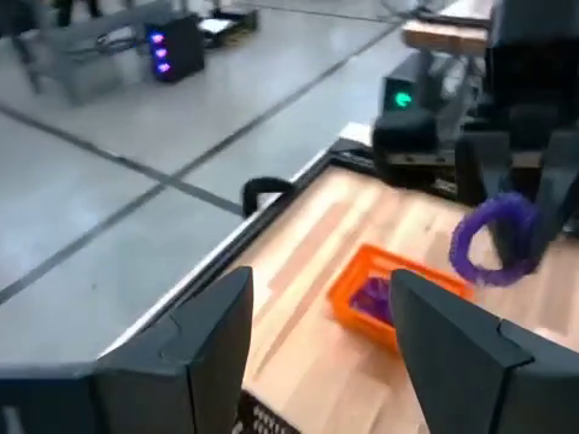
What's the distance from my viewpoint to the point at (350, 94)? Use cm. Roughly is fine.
313 centimeters

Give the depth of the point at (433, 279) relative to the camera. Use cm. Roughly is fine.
50 centimeters

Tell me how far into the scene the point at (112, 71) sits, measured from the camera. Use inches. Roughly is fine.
148 inches

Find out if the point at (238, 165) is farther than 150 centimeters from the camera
Yes

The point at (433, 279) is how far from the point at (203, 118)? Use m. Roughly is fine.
2.69 meters

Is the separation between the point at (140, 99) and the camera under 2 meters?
No

